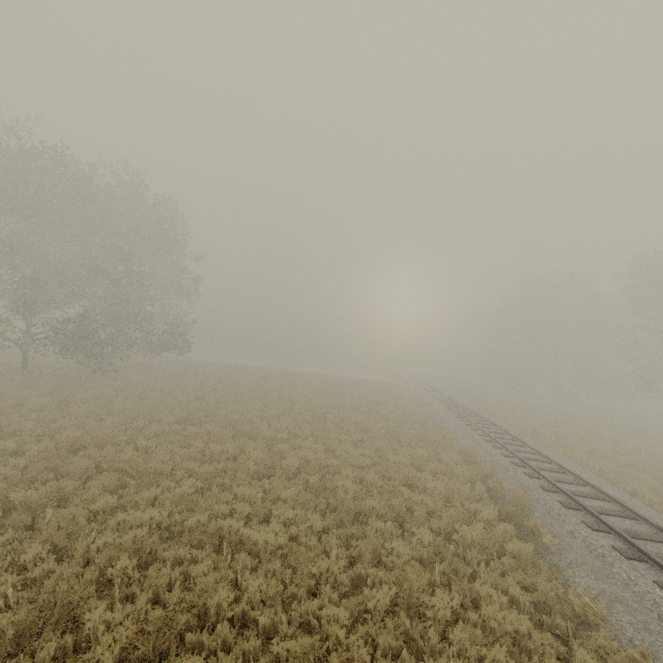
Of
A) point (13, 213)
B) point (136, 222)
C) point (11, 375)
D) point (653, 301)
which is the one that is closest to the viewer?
point (13, 213)

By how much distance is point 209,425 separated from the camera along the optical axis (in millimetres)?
14852

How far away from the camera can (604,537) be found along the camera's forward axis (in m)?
8.56

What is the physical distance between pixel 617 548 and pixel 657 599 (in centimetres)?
166

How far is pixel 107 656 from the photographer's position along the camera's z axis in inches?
160

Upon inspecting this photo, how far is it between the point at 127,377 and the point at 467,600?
25.5 metres

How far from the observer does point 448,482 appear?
11.9m

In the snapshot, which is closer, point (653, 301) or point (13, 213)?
point (13, 213)

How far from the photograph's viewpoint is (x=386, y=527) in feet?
26.4

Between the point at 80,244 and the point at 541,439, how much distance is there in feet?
109

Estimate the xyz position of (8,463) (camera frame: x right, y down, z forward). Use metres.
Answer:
(-9.06, 3.71, 9.30)

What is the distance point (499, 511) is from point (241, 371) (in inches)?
1292

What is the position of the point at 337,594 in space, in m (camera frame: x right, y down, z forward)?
(0.10, 4.70, 5.93)

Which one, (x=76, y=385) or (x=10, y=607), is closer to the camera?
(x=10, y=607)

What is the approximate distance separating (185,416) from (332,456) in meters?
7.37

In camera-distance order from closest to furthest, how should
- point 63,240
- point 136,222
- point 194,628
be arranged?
1. point 194,628
2. point 63,240
3. point 136,222

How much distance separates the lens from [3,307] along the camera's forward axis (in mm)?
19531

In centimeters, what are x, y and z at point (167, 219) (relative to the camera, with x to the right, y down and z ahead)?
(-1436, -983, 2900)

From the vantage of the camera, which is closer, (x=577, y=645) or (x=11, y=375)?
(x=577, y=645)

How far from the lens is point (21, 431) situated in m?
11.8

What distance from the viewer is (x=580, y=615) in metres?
6.27
